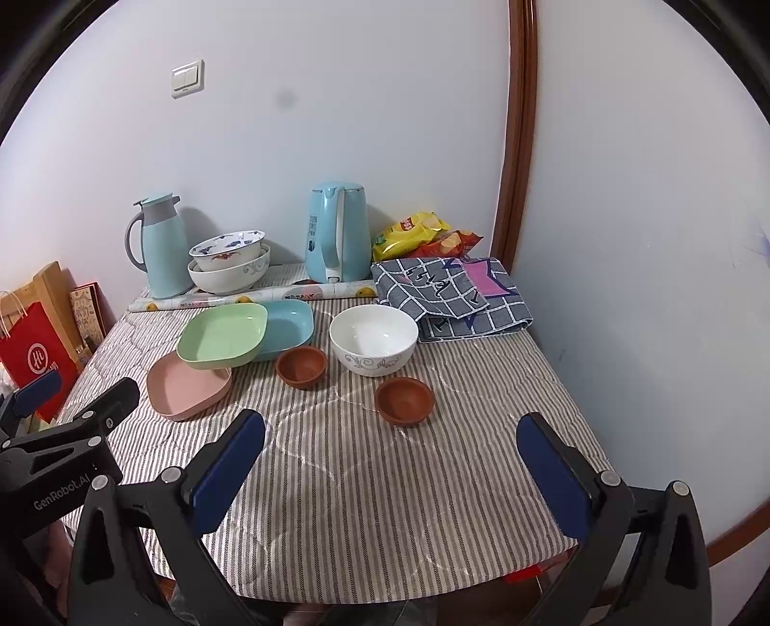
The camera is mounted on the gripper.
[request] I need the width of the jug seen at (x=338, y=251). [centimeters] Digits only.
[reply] 12.7
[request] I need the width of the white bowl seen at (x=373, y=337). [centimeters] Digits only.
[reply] 11.8
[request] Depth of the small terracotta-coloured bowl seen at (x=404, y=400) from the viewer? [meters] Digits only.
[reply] 0.373
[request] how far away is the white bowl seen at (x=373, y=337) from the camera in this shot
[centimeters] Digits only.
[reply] 45.3
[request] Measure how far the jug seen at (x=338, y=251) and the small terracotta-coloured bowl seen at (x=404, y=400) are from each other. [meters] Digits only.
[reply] 0.327
